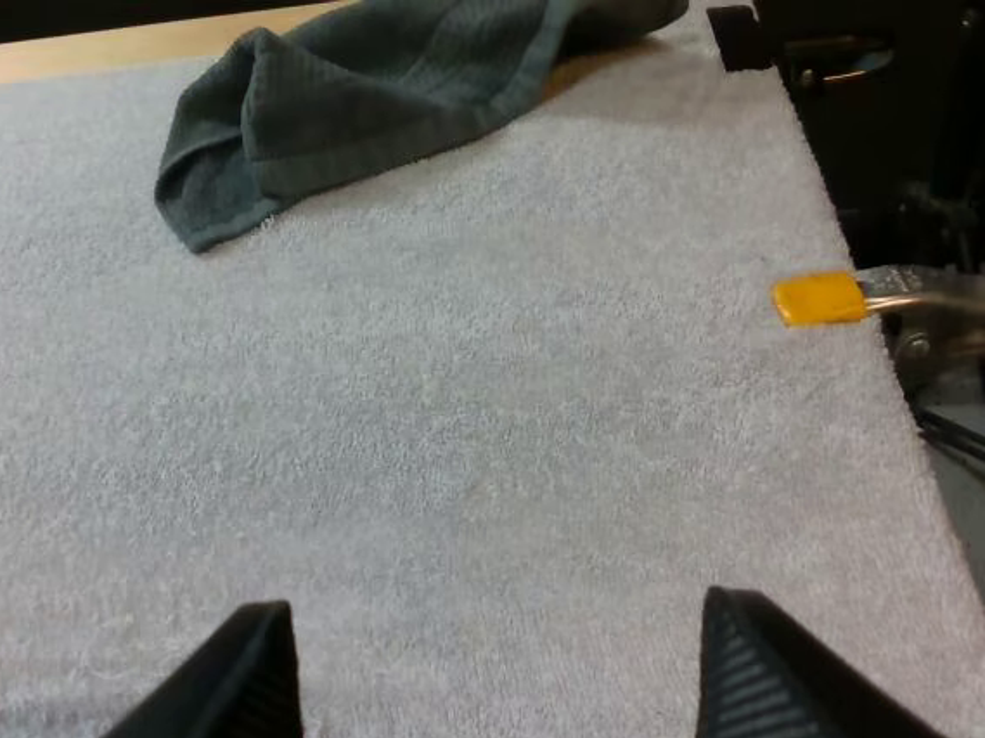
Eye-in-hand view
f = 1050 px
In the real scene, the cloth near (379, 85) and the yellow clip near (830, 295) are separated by 24.6 centimeters, point to point.
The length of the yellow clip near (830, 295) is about 3.6 centimeters.
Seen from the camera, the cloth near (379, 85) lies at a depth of 53.9 centimeters.
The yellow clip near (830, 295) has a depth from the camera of 45.0 centimeters.
